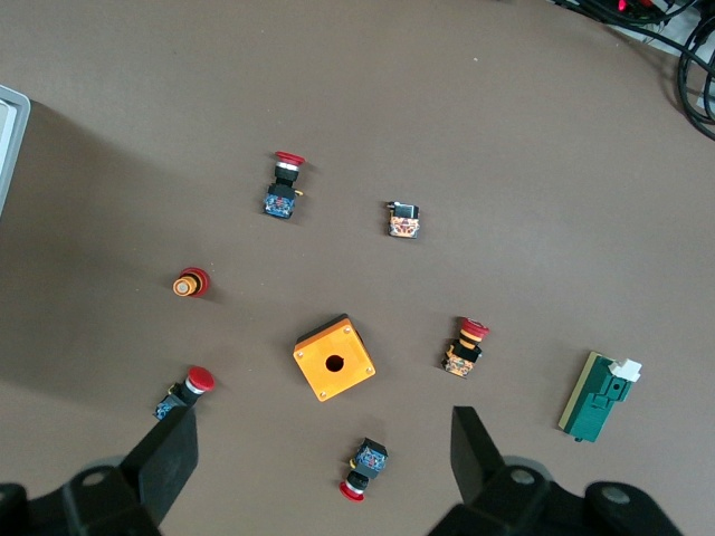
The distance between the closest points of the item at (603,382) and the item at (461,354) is 6.3 inches.
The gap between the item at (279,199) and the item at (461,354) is 10.4 inches.
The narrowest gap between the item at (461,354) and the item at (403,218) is 5.1 inches.
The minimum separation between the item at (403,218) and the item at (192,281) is 9.5 inches.
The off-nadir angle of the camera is 8 degrees.
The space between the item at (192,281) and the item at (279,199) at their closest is 4.5 inches.
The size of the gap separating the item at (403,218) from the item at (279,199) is 4.4 inches.
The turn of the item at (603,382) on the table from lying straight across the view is 65 degrees.
